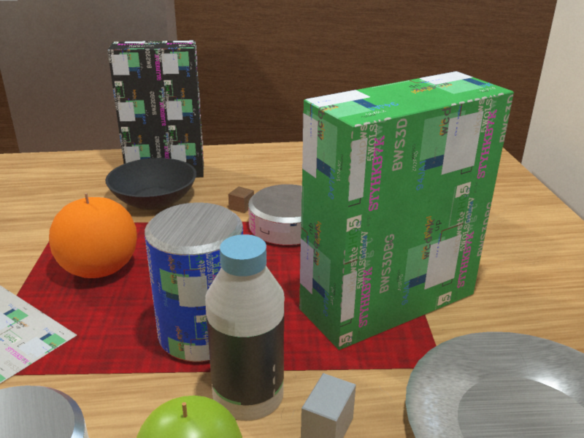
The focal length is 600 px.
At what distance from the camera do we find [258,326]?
0.390 m

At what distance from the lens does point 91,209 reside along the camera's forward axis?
549 mm

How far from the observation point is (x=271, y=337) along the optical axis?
40.2 cm

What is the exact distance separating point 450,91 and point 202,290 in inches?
9.53

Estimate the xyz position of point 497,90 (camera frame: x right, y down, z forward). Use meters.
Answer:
(0.160, -0.100, 0.467)

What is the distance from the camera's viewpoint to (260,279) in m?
0.389

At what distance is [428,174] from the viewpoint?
0.456 m

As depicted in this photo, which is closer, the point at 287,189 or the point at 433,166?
the point at 433,166

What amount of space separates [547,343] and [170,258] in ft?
1.003

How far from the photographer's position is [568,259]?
2.028 feet

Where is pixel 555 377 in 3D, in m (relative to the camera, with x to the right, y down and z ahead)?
(0.203, 0.122, 0.460)

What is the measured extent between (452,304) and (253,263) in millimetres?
248

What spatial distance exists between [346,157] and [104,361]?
0.254m

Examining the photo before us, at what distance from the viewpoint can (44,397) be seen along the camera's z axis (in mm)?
304

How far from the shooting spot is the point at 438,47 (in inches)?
105.19

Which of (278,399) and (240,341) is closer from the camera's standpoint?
(240,341)

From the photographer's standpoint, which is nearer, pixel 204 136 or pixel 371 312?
pixel 371 312
